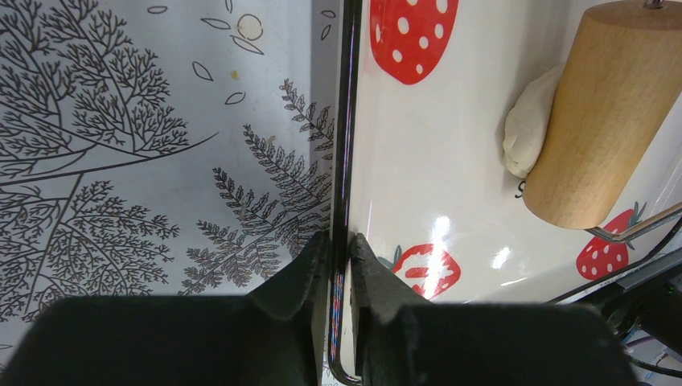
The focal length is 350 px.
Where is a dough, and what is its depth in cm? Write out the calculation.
Pixel: (527, 121)
Edges: (513, 173), (539, 77)
Size in the image = √((539 - 513)² + (173 - 77)²) = 99 px
Real size ≈ 4.7 cm
Depth = focal length × real size / size in the image = 350 × 4.7 / 99 = 16.6 cm
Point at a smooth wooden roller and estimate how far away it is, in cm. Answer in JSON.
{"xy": [618, 88], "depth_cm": 12.7}
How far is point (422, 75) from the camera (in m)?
0.14
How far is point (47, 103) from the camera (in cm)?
8.9
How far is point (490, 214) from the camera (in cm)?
19.8
